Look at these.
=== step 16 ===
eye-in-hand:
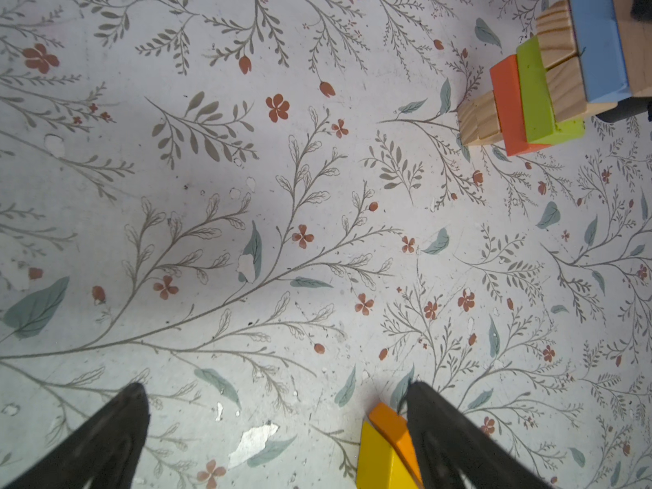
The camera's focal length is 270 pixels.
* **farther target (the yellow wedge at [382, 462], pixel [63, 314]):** The yellow wedge at [382, 462].
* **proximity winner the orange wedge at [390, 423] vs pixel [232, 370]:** Pixel [232, 370].
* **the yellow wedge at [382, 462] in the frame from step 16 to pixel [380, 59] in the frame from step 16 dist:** 254 mm.
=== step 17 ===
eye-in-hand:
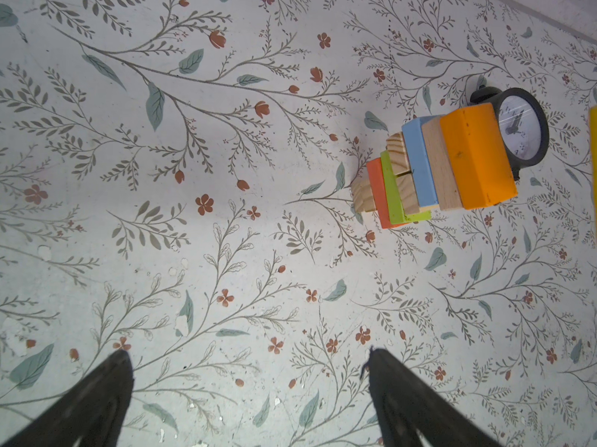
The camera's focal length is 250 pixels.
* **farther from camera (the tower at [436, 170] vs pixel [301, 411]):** Pixel [301, 411].
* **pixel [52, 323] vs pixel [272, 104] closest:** Pixel [52, 323].
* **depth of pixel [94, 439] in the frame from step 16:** 61 mm.
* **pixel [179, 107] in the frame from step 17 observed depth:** 211 mm.
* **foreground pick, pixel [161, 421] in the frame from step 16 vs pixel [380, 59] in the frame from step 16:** Pixel [161, 421] in the frame from step 16.
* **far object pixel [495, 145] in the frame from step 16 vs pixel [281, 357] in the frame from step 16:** Pixel [495, 145] in the frame from step 16.
